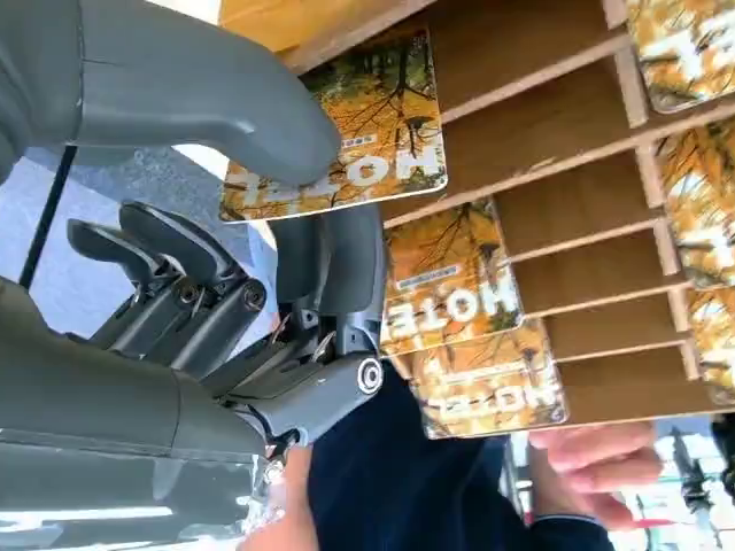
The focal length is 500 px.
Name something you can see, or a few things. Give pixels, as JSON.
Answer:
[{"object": "orange-and-white printed card", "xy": [386, 121]}]

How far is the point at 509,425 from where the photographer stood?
15.2cm

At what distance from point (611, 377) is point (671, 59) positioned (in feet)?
0.324

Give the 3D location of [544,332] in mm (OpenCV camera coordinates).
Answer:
(50, 16, 144)

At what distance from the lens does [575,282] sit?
0.430 feet

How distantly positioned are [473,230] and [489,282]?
0.014 metres

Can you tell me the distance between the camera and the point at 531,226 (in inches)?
4.84

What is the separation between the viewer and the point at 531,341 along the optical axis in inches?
5.63

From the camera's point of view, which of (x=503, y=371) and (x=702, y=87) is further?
(x=503, y=371)

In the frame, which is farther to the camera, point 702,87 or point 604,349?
point 604,349

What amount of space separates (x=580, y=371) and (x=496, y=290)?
0.054 m

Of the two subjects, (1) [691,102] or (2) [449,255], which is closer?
(1) [691,102]

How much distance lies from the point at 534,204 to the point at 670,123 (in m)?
0.033

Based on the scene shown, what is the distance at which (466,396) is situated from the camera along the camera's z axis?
0.506 ft

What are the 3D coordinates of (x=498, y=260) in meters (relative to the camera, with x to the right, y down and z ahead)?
(0.032, -0.004, 0.125)

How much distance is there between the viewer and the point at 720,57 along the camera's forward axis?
0.272ft

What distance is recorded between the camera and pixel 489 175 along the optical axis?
11.4 centimetres

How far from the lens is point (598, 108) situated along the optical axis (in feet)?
0.346
